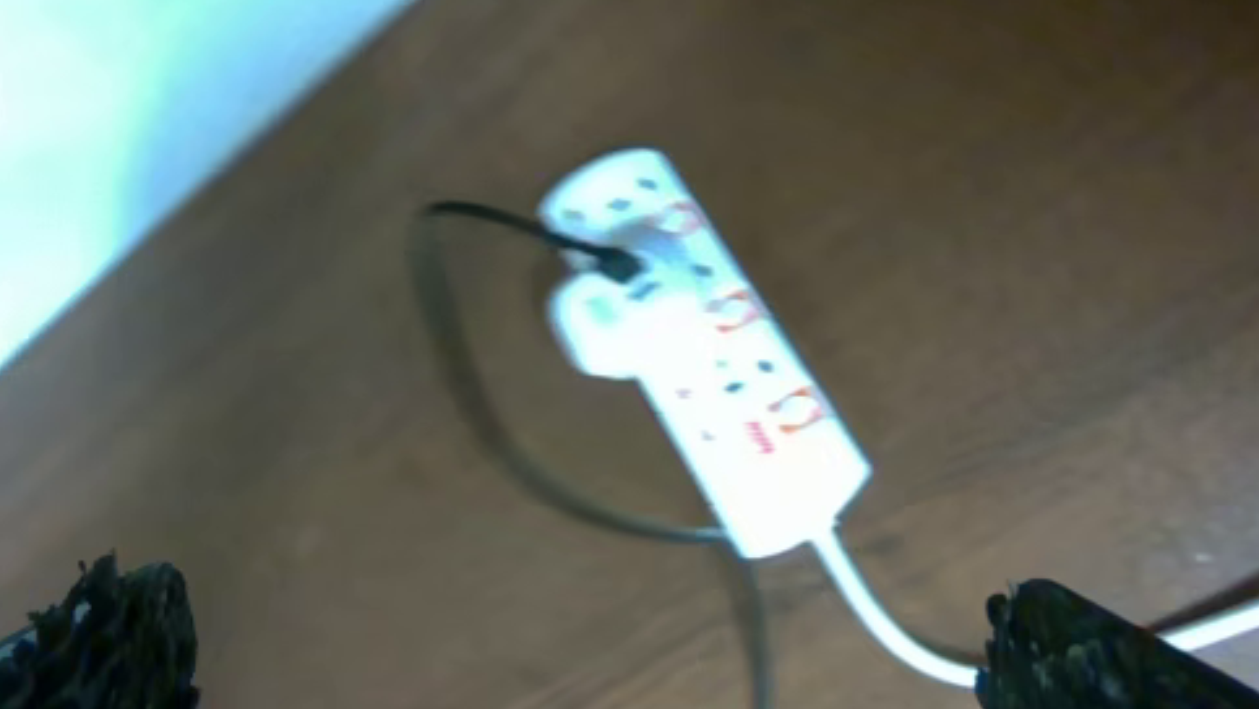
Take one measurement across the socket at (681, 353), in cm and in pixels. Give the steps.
True size ≈ 21.2 cm
Edges: (566, 177), (805, 541)
Apparent size = sqrt((805 - 566)^2 + (541 - 177)^2) = 435 px
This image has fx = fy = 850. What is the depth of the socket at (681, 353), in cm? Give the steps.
Depth = focal length * true size / apparent size = 850 * 21.2 / 435 = 41.4 cm
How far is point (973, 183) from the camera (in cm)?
39.0
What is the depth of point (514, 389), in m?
0.458
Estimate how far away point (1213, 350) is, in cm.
34.3
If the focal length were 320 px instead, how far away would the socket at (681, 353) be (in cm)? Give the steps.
Depth = focal length * true size / apparent size = 320 * 21.2 / 435 = 15.6 cm
